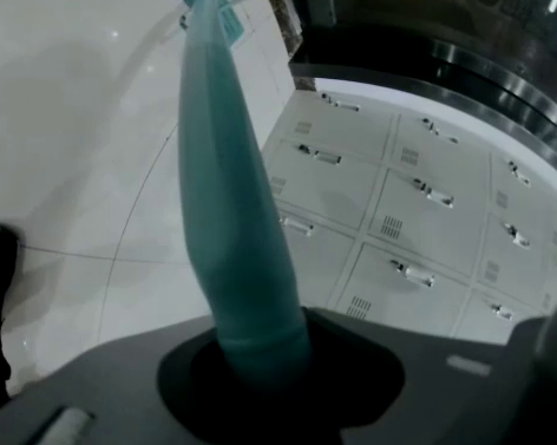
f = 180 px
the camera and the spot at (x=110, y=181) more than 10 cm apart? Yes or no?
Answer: yes
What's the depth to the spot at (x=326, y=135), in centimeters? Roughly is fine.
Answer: approximately 63 cm
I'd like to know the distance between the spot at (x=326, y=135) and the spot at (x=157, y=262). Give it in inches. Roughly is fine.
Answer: approximately 28 in
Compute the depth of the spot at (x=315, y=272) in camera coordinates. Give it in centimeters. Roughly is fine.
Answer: approximately 54 cm
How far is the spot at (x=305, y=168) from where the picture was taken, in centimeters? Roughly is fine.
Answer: approximately 62 cm
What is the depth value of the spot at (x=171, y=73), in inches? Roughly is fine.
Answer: approximately 11 in
